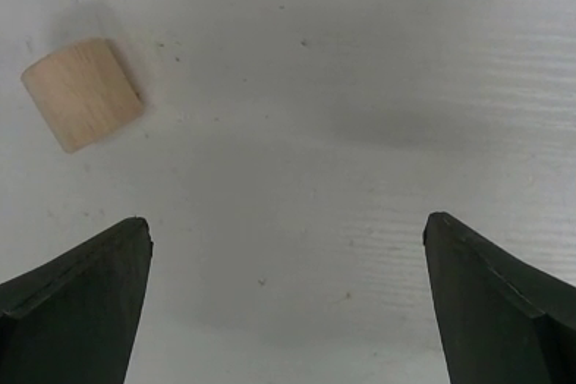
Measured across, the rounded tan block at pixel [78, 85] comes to 1.1 inches.
